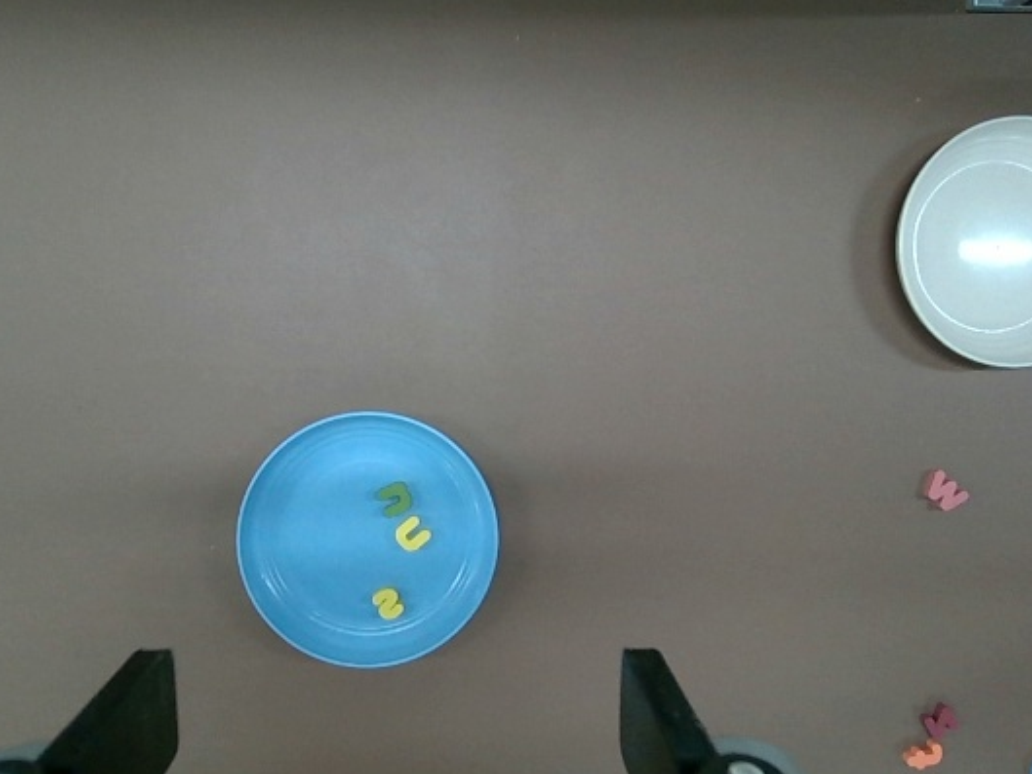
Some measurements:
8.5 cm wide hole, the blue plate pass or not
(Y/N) N.
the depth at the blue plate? Approx. 58.9 cm.
